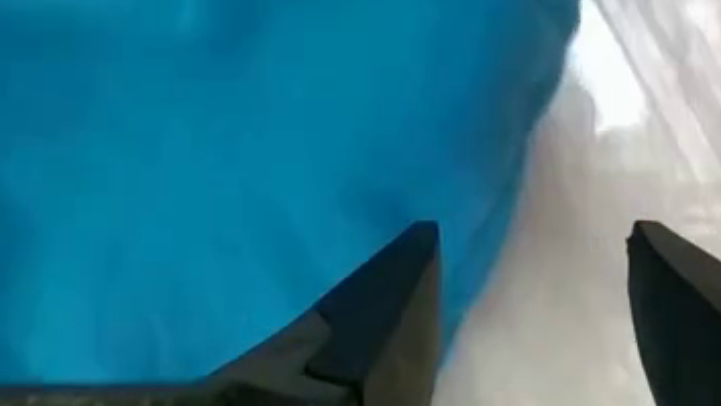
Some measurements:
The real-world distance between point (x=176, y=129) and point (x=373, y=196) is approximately 48 mm.
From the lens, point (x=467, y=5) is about 135 mm away.
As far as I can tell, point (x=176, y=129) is 157 mm from the camera.
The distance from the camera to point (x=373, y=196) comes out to 145 mm.
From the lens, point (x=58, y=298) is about 167 mm away.
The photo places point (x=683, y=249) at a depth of 88 mm.
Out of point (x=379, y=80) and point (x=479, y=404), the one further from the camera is point (x=479, y=404).
